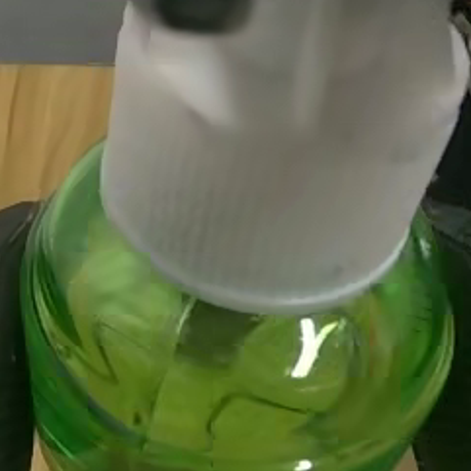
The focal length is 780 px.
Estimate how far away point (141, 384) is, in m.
0.064
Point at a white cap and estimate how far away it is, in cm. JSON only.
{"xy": [274, 149], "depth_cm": 5.3}
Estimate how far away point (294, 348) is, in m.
0.063
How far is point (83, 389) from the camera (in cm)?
6.6
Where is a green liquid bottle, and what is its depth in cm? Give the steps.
Position in the image: (217, 436)
Opposite edges: (28, 332), (421, 421)
Size in the image = sqrt((421 - 28)^2 + (421 - 332)^2) = 403 px
Physical size ≈ 3.6 cm
Distance from the camera = focal length * physical size / size in the image = 780 * 3.6 / 403 = 7.0 cm
